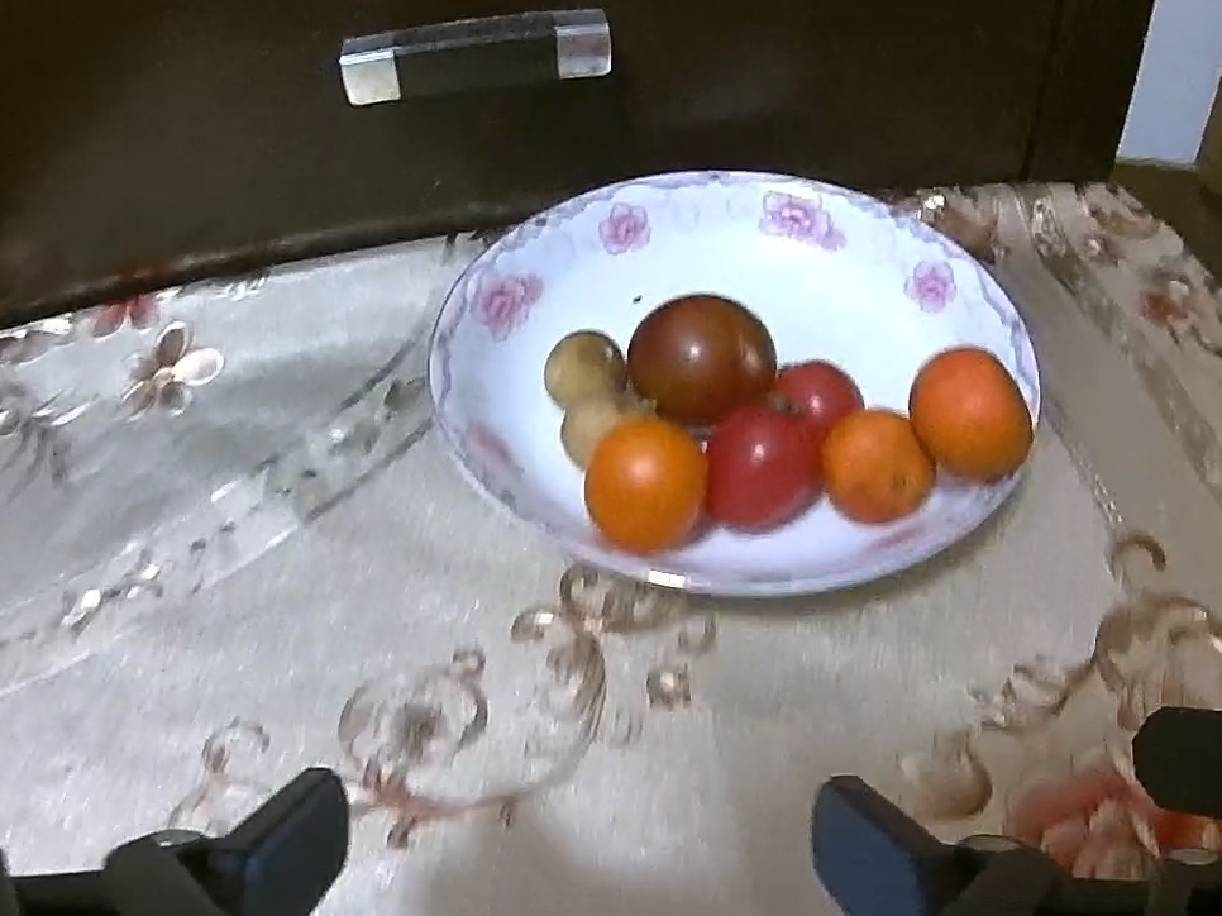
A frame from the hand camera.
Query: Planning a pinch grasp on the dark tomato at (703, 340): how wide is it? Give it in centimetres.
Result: 4.2 centimetres
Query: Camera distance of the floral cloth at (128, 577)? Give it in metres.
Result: The floral cloth at (128, 577) sits about 0.267 metres away.
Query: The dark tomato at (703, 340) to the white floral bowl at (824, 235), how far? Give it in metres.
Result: About 0.097 metres apart.
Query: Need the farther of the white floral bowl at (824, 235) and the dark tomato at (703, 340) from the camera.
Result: The white floral bowl is the more distant one.
